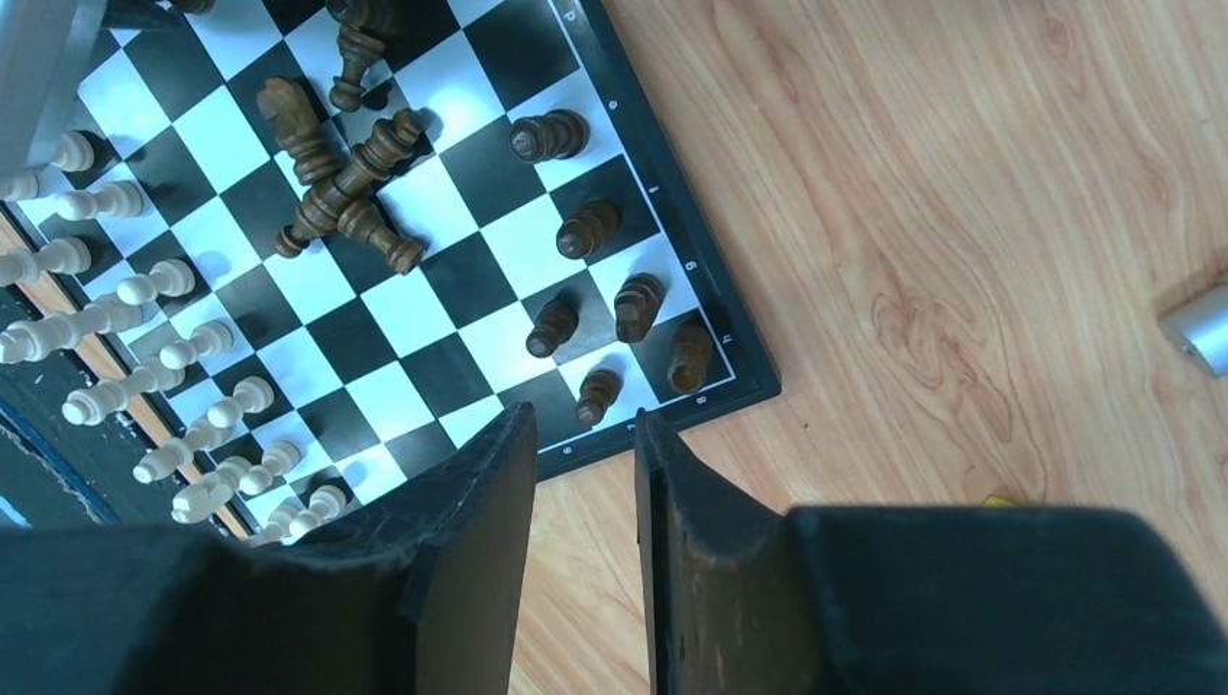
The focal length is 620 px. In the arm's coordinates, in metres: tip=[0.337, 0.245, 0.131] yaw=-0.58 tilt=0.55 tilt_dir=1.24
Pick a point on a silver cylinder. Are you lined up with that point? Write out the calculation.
Silver cylinder: at (1195, 322)
Spot straight below the gripper: (619, 335)
Offset right in the image: about 0.189 m
Offset up in the image: about 0.005 m
Image right, in the arm's axes = (cos(yaw), sin(yaw)) = (cos(-0.58), sin(-0.58)) = (0.836, -0.548)
Image up, in the arm's axes = (-sin(yaw), cos(yaw)) = (0.548, 0.836)
Move = offset right * image right + offset up * image up = 0.189 * (0.836, -0.548) + 0.005 * (0.548, 0.836) = (0.161, -0.099) m
Goal = tip + move = (0.337, 0.245) + (0.161, -0.099) = (0.498, 0.146) m
Distance to move = sqrt(0.161^2 + (-0.099)^2) = 0.189 m
Lined up (within 0.02 m)? 0.189 >= 0.02, so no
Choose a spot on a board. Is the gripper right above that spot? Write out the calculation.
Board: at (385, 351)
Spot straight below the gripper: (619, 335)
Offset right in the image: about -0.108 m
Offset up in the image: about -0.025 m
Image right, in the arm's axes = (cos(yaw), sin(yaw)) = (cos(-0.58), sin(-0.58)) = (0.836, -0.548)
Image up, in the arm's axes = (-sin(yaw), cos(yaw)) = (0.548, 0.836)
Move = offset right * image right + offset up * image up = -0.108 * (0.836, -0.548) + (-0.025) * (0.548, 0.836) = (-0.104, 0.038) m
Goal = tip + move = (0.337, 0.245) + (-0.104, 0.038) = (0.233, 0.283) m
Distance to move = sqrt((-0.104)^2 + 0.038^2) = 0.111 m
Lined up (within 0.02 m)? 0.111 >= 0.02, so no
